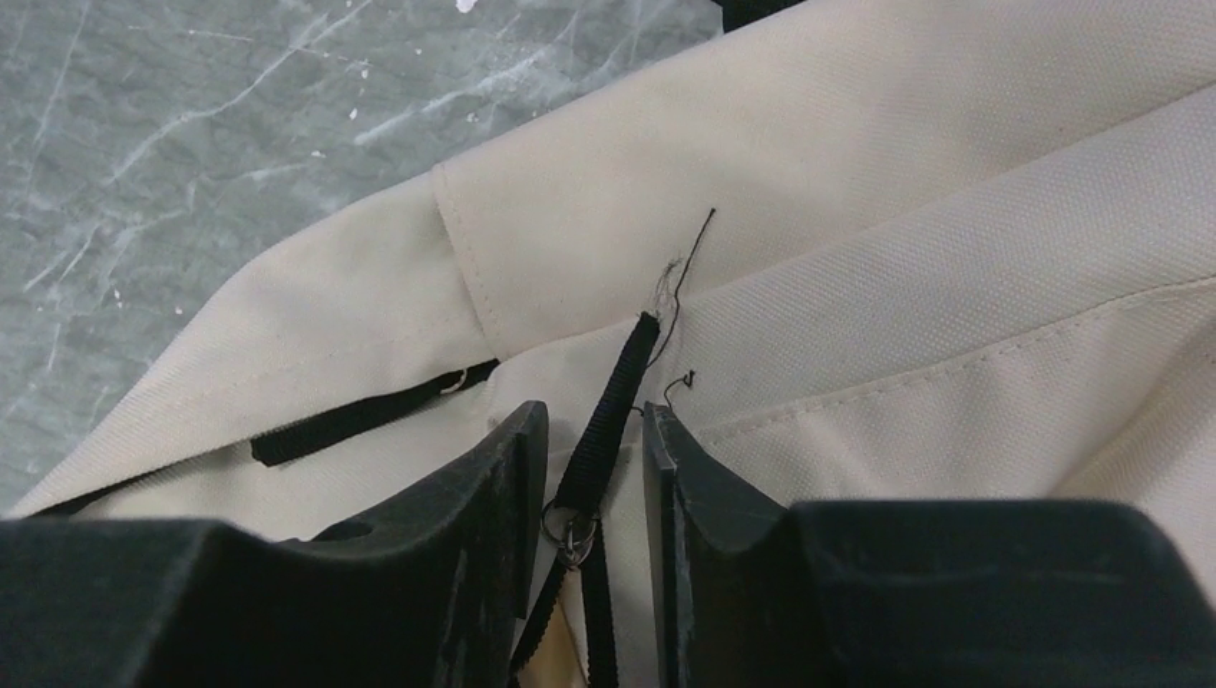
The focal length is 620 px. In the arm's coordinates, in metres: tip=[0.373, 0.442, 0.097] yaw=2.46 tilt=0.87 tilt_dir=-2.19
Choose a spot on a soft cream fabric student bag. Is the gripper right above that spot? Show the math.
Soft cream fabric student bag: pixel (944, 340)
Where the gripper would land: (595, 419)
Gap right in the image ≈ 0.078 m
Gap up in the image ≈ 0.018 m
Image right, in the arm's axes = (cos(yaw), sin(yaw)) = (cos(2.46), sin(2.46)) = (-0.777, 0.630)
Image up, in the arm's axes = (-sin(yaw), cos(yaw)) = (-0.630, -0.777)
Move = gap right × image right + gap up × image up = 0.078 × (-0.777, 0.630) + 0.018 × (-0.630, -0.777) = (-0.072, 0.035) m
Target = tip + move = (0.373, 0.442) + (-0.072, 0.035) = (0.301, 0.477) m
Distance to move = √((-0.072)² + 0.035²) = 0.080 m
Lined up (within 0.02 m)? 0.080 ≥ 0.02, so no
